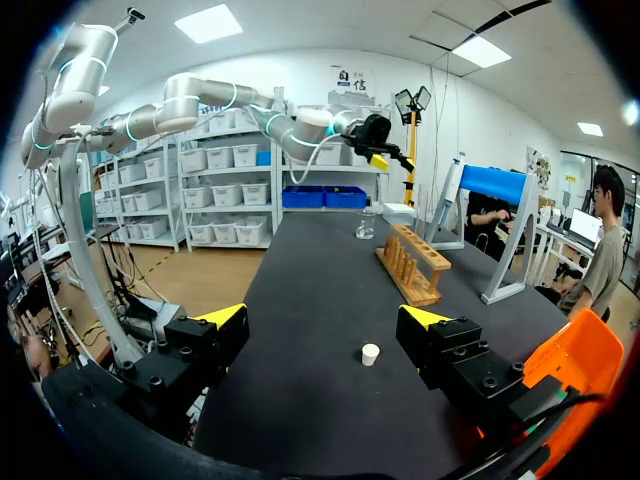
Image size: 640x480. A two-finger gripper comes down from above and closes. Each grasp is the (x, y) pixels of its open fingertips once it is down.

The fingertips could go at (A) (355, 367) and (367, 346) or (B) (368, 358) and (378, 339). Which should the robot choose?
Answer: A

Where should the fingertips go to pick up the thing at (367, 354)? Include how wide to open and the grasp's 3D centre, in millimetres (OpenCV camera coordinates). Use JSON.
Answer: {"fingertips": [[353, 356], [383, 361]], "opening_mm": 42, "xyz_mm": [58, 163, 237]}

